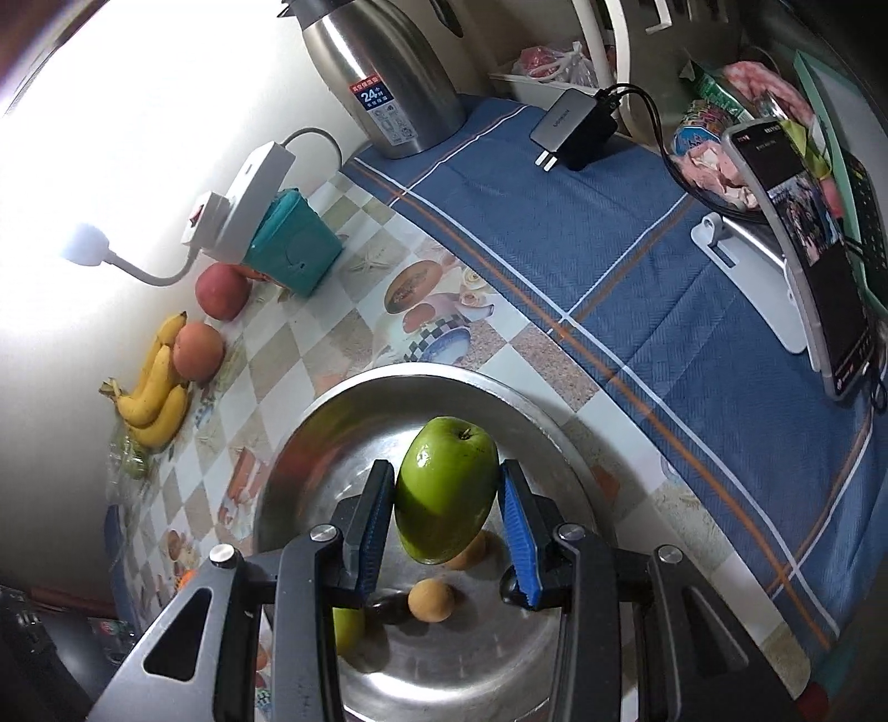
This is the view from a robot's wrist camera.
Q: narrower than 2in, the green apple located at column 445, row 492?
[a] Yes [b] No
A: a
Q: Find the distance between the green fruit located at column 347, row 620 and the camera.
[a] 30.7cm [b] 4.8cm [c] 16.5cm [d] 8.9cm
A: c
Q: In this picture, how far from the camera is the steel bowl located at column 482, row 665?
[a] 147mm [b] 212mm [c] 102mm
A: a
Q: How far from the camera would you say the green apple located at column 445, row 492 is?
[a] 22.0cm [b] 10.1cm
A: b
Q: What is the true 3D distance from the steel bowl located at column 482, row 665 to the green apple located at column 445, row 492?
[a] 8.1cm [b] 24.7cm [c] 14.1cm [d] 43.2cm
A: c
